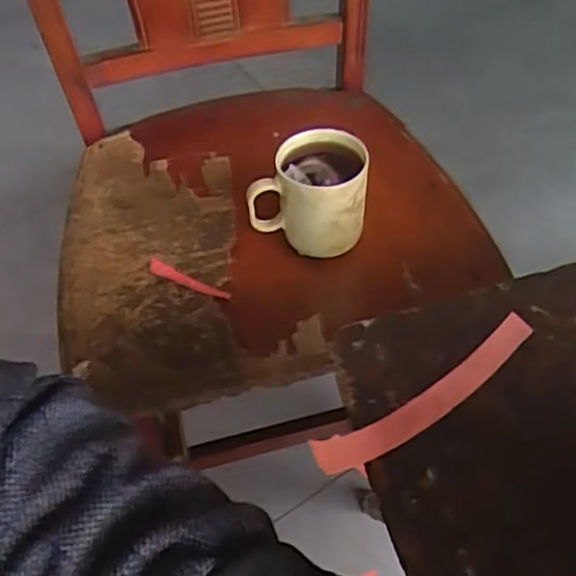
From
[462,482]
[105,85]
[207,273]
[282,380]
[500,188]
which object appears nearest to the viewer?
[462,482]

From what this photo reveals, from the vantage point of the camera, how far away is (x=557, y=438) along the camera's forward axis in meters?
0.33

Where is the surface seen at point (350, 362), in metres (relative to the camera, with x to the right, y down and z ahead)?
(0.036, 0.043, 0.369)

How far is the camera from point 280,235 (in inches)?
24.91

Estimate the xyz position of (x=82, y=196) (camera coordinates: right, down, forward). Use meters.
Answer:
(-0.233, -0.104, 0.732)

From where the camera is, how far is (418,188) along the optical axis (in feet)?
2.15

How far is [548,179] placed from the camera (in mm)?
1314

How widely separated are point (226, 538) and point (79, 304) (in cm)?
41.5

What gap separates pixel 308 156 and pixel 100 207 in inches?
9.95

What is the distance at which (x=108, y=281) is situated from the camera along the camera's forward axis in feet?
2.10

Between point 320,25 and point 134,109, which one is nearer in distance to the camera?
point 320,25

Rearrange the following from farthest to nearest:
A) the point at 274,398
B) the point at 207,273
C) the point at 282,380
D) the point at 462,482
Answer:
the point at 274,398 → the point at 207,273 → the point at 282,380 → the point at 462,482

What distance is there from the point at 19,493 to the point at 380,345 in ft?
0.66

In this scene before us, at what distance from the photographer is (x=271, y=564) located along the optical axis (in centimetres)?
24.8

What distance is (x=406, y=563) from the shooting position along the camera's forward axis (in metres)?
0.31

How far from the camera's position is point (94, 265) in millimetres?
657

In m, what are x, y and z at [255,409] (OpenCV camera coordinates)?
(-0.036, 0.137, 0.726)

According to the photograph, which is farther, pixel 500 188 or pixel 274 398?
pixel 500 188

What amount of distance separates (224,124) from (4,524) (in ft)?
2.12

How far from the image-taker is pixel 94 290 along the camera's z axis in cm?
63.4

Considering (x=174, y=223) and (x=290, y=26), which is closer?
(x=174, y=223)

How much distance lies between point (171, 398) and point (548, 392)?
0.32 meters

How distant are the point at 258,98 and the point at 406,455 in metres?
0.61
